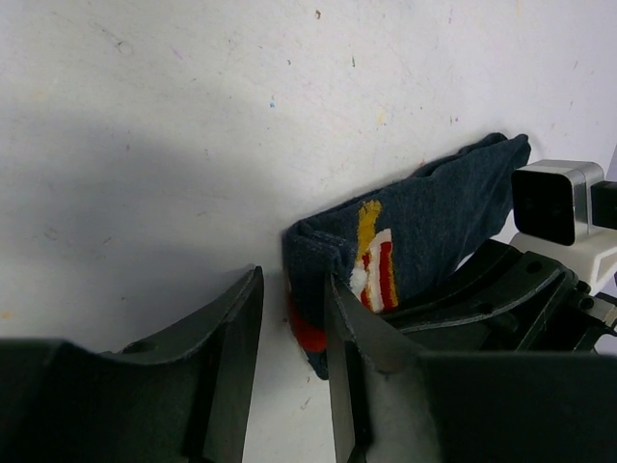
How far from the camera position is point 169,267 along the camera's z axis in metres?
0.127

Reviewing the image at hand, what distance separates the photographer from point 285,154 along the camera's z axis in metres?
0.149

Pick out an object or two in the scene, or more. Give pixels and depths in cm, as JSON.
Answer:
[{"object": "teal sock", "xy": [434, 227], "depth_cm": 21.5}]

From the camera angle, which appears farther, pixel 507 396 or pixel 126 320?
pixel 126 320

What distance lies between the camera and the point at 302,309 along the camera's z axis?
0.162 m

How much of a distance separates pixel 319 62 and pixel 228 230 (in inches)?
2.97

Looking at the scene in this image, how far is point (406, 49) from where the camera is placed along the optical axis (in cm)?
18.2

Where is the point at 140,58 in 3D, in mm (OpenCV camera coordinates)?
(-47, -50, 106)

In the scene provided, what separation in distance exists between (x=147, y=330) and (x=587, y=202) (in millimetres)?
220

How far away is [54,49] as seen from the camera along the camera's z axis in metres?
0.093

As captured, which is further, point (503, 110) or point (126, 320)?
point (503, 110)

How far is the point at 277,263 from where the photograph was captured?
0.160 m

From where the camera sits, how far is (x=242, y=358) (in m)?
0.098

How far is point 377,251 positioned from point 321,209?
0.124ft

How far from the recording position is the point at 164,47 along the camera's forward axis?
11.0cm

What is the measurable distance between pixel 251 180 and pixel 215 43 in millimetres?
47

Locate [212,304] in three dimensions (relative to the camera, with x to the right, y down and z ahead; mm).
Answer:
(-26, 20, 105)

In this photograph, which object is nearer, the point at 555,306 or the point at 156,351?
the point at 156,351
